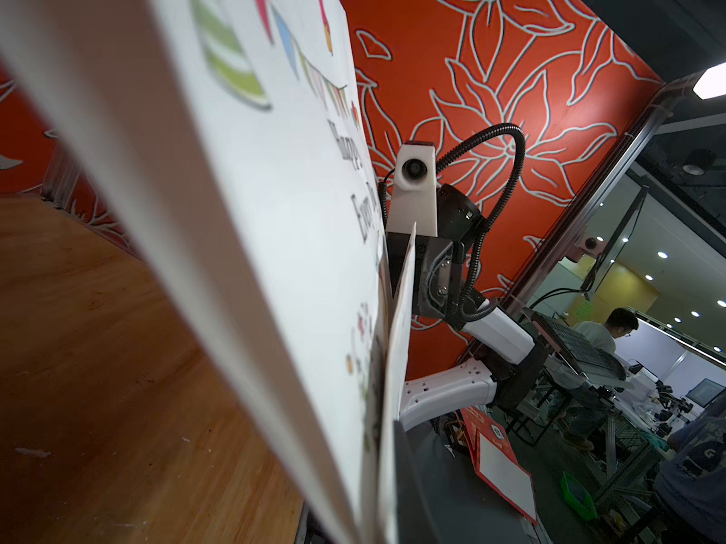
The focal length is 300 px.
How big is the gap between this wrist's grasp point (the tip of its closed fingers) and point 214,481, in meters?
0.410

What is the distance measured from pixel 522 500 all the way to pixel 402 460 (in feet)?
2.726

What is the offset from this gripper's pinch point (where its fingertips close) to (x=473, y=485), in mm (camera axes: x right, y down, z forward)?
(240, 393, 573)

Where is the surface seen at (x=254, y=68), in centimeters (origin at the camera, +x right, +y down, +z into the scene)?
(-1.7, -3.0, 4.8)

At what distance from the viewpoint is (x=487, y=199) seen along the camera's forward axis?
2.218 feet

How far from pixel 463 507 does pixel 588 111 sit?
81.2 cm

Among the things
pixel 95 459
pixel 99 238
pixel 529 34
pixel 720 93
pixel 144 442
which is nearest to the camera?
pixel 95 459

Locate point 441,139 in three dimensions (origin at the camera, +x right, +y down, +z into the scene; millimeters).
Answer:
(175, -274, 656)

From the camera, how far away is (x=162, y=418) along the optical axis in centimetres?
43.1

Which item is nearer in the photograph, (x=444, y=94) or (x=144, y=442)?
(x=144, y=442)

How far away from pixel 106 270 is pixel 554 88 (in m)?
0.956

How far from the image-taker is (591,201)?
63.9cm

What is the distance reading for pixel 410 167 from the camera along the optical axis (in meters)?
0.281

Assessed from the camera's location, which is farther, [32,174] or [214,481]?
[32,174]

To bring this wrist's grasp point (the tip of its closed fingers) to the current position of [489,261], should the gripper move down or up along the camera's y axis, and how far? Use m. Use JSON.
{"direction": "up", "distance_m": 0.073}

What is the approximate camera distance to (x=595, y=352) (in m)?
0.730

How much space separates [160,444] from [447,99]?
0.738 metres

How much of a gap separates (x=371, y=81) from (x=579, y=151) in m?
0.479

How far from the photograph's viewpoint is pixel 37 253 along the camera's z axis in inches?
21.56

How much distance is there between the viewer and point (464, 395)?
49.9 cm

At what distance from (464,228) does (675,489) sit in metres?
2.519

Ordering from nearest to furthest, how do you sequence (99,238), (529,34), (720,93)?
(720,93) < (529,34) < (99,238)

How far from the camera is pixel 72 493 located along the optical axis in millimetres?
326

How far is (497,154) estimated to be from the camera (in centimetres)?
65.2

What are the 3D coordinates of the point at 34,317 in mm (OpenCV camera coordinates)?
(-449, 57, 452)

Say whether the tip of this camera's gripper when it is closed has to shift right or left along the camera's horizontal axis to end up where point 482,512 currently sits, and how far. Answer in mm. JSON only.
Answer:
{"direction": "right", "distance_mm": 236}

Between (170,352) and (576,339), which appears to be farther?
(576,339)
